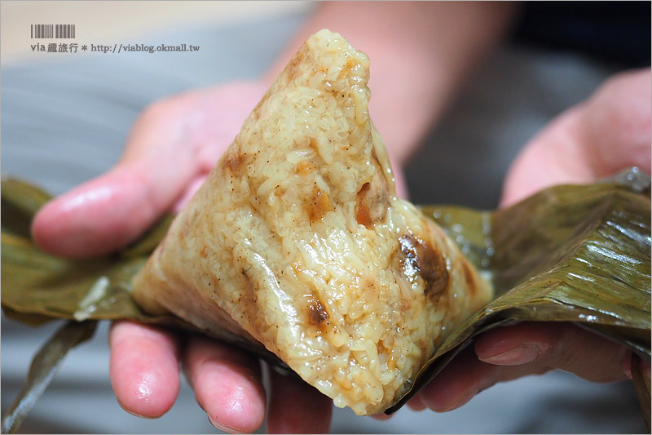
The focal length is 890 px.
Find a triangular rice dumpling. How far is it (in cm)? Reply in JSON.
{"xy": [316, 241], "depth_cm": 22.8}
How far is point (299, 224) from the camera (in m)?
0.228
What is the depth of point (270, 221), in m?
0.228
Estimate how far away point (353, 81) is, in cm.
22.5
